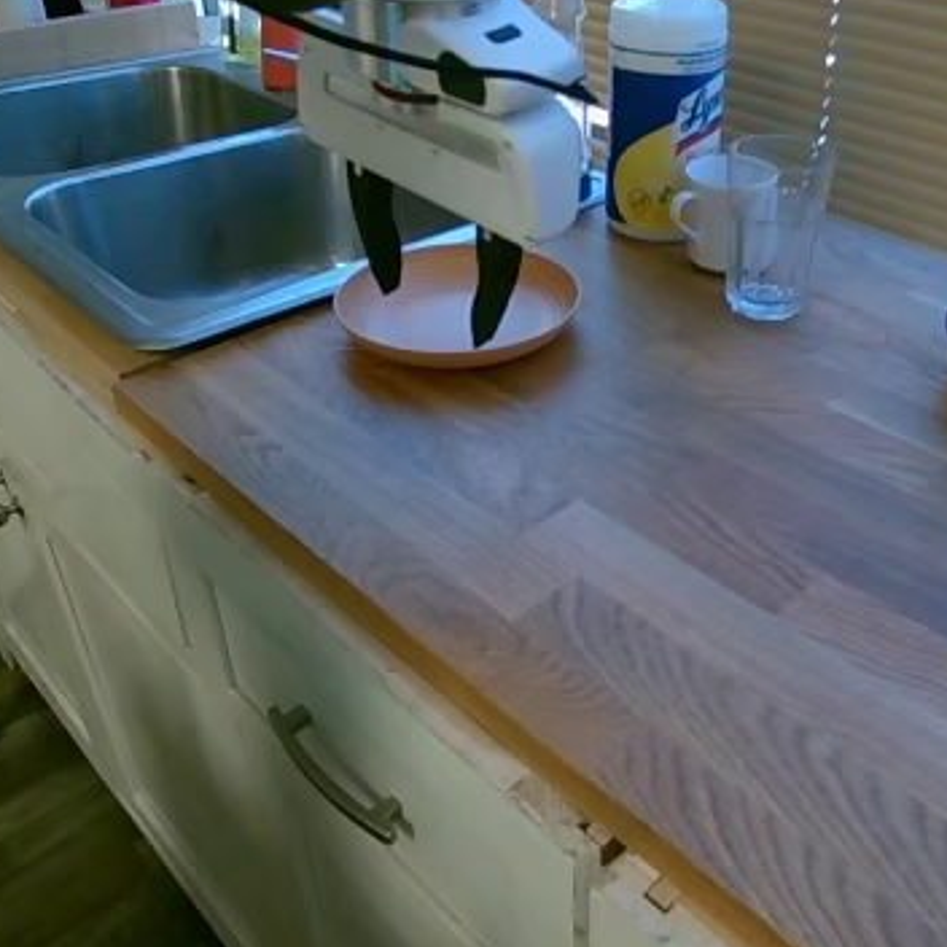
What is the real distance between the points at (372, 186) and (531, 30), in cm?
16.1
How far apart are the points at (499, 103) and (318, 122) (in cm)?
17.6
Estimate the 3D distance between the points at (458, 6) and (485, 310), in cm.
18.5
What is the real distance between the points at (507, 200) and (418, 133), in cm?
6.9
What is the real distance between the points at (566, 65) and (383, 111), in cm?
12.5
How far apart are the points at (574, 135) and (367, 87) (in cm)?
13.4
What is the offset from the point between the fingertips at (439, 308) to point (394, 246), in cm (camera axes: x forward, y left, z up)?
-0.1, 3.0, 4.0
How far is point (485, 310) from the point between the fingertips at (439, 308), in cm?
5.9
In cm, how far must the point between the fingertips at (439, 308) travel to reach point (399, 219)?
6.3
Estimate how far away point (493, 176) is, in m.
0.574
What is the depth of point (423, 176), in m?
0.611
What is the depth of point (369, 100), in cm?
61.4
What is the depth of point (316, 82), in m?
0.633
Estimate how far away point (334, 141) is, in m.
0.650
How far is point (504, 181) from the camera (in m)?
0.571
